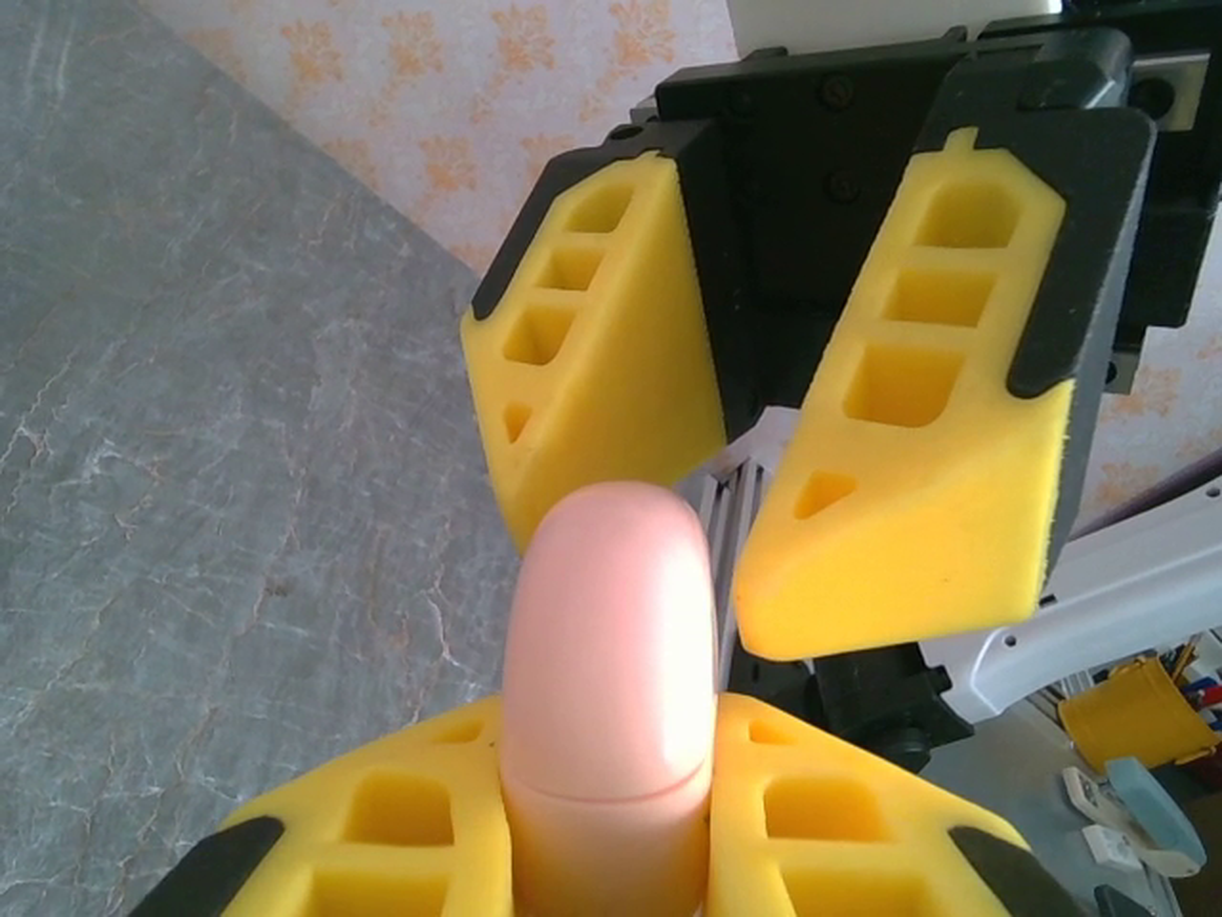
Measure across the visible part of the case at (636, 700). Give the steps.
Physical span: about 1.9 cm
Edges: (503, 700), (716, 700)
Span in the image = 716 - 503 = 213 px
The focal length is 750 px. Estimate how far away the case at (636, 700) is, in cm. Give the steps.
Distance from the camera = focal length * physical span / span in the image = 750 * 1.9 / 213 = 6.7 cm
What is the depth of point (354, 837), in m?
0.064
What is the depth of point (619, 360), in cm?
11.1
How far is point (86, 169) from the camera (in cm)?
44.7
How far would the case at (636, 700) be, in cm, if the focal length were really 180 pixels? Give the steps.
Distance from the camera = focal length * physical span / span in the image = 180 * 1.9 / 213 = 1.6 cm
